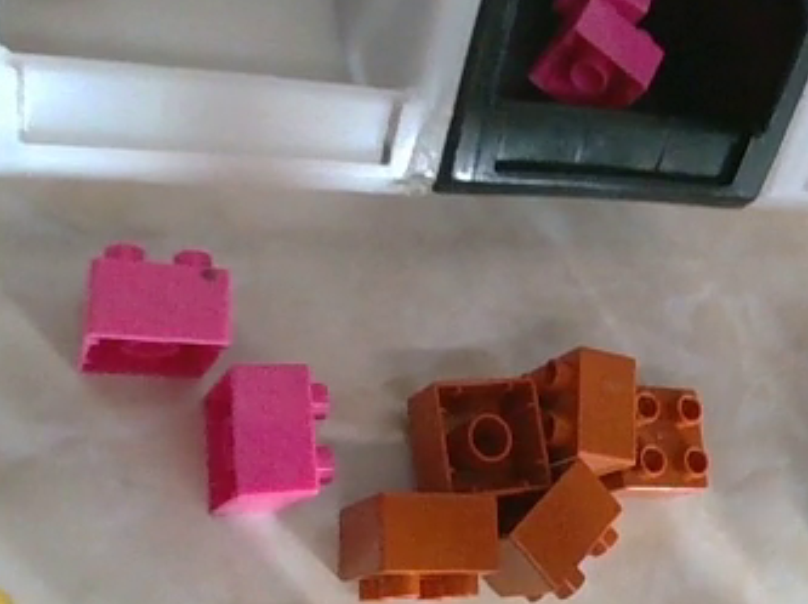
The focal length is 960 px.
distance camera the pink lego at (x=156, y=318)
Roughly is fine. 9 in
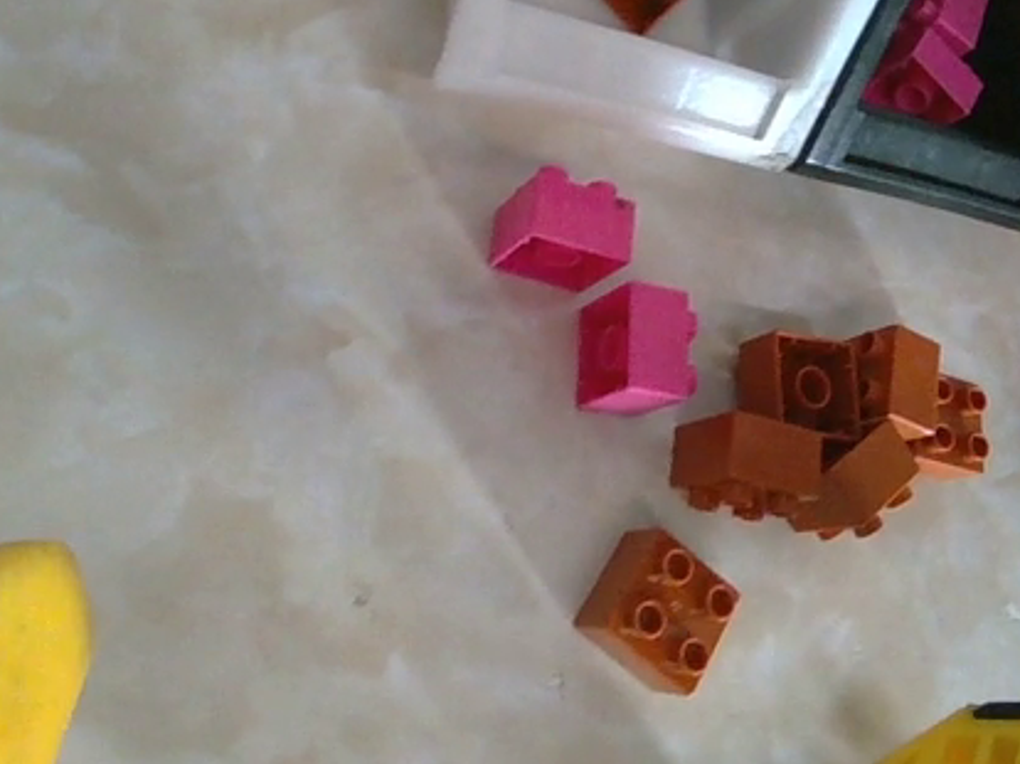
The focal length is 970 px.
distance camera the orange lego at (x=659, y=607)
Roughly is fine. 10 in
